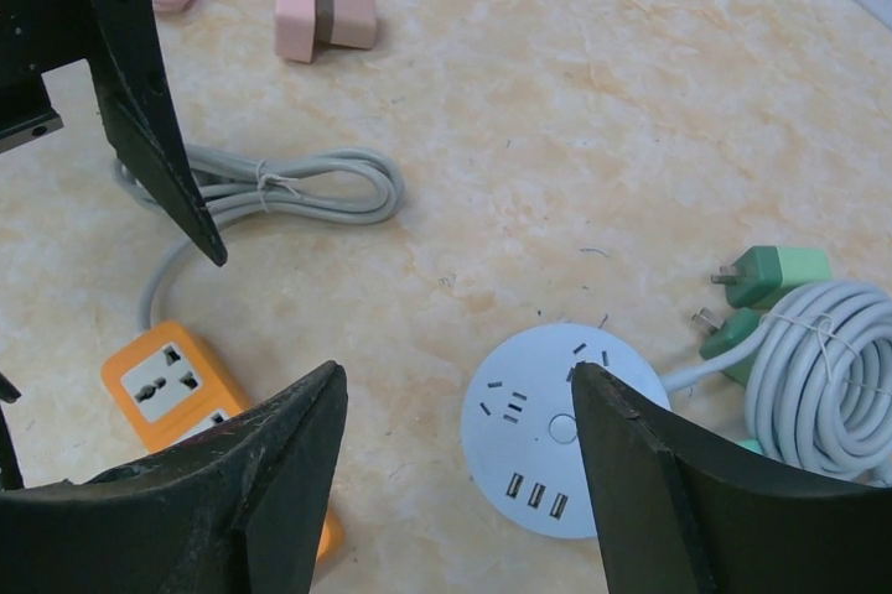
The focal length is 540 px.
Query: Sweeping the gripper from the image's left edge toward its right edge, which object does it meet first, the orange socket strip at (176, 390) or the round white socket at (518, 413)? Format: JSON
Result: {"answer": "the orange socket strip"}
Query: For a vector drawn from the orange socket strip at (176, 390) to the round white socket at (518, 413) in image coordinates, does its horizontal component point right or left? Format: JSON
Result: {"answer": "right"}
